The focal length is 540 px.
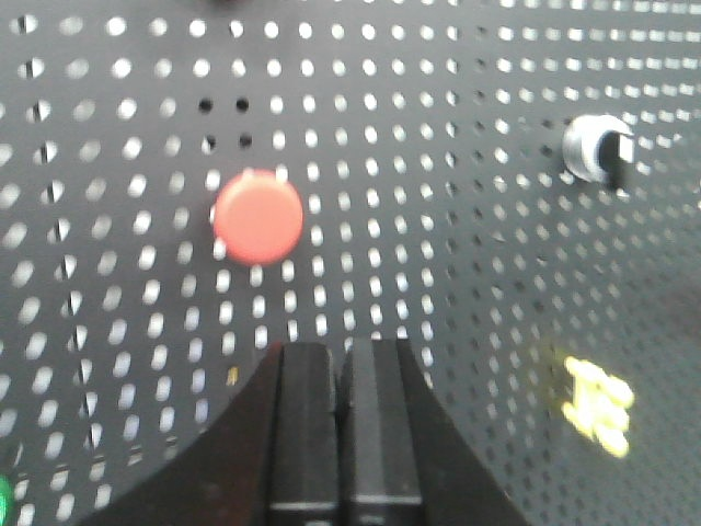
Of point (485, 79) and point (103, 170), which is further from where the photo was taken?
point (485, 79)

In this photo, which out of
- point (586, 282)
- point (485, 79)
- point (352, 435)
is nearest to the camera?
point (352, 435)

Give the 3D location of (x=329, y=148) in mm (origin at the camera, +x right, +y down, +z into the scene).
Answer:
(-4, -44, 261)

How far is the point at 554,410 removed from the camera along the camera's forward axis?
0.36 meters

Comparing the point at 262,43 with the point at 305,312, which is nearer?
the point at 262,43

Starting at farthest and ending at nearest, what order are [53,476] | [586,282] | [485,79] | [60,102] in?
1. [586,282]
2. [485,79]
3. [53,476]
4. [60,102]

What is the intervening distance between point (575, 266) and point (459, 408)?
11.6cm

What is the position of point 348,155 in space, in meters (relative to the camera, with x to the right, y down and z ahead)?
(0.005, -0.042, 0.266)

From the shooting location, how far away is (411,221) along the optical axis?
28.6cm

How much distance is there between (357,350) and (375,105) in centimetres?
18.4

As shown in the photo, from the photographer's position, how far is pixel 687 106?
360 mm

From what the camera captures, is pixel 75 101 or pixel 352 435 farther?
pixel 75 101

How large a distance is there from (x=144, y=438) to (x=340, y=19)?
215 millimetres

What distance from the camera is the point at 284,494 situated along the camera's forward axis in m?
0.07

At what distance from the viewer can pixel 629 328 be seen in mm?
380

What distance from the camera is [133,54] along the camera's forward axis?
22.1 centimetres

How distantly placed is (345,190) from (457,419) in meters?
0.16

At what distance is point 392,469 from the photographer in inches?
2.91

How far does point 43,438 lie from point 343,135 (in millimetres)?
191

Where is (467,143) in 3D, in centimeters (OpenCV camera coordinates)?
(7.0, -5.2, 29.2)

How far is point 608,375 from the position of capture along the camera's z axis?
38.0cm

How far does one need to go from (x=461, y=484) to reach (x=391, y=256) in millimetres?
217

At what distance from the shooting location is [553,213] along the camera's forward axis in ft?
1.07
